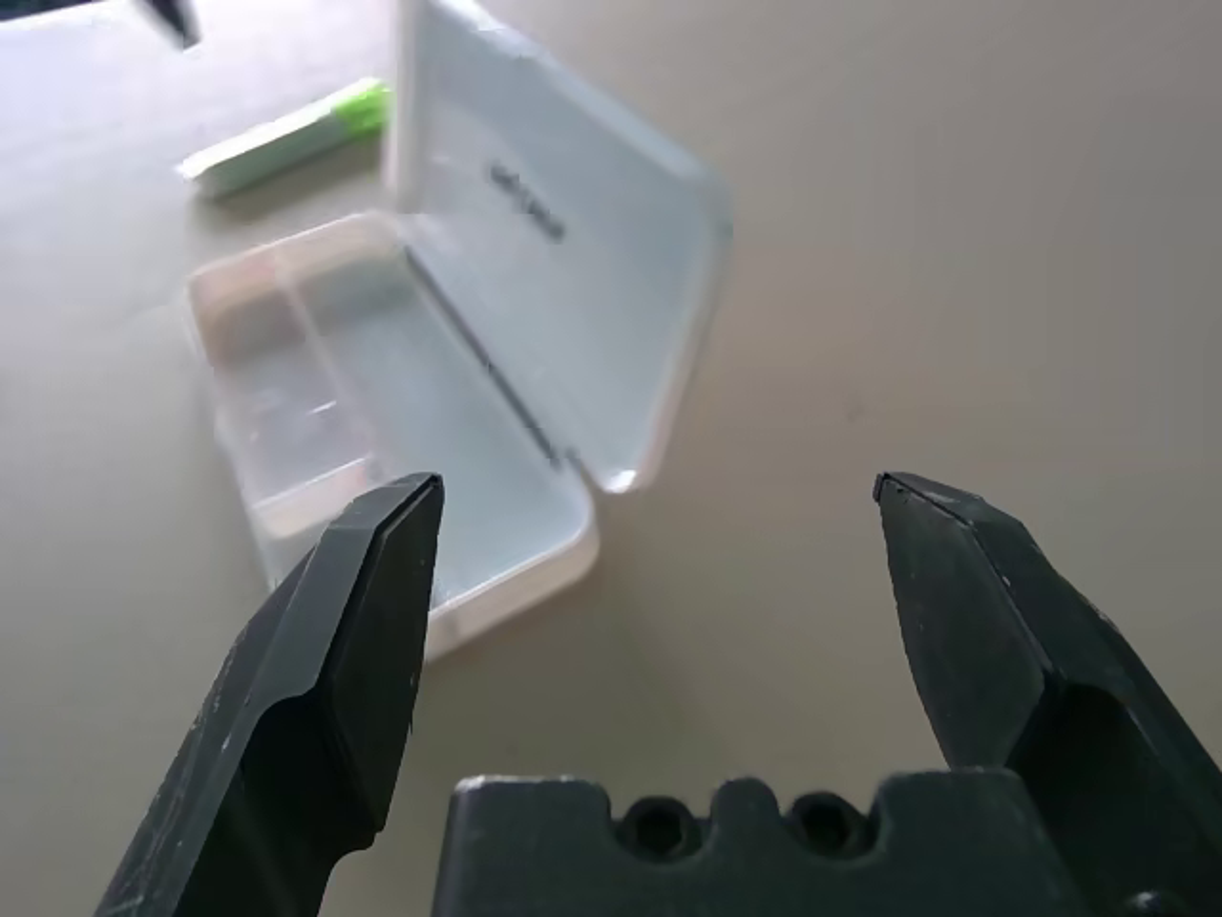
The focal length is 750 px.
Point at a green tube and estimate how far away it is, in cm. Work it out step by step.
Position in the image: (289, 140)
Edges: (279, 119), (299, 165)
Apparent size = sqrt((299 - 279)^2 + (165 - 119)^2) = 50 px
Real size: about 2.5 cm
Distance = focal length * real size / apparent size = 750 * 2.5 / 50 = 37.5 cm
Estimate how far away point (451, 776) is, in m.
0.175
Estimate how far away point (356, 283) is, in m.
0.303
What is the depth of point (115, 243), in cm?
35.0
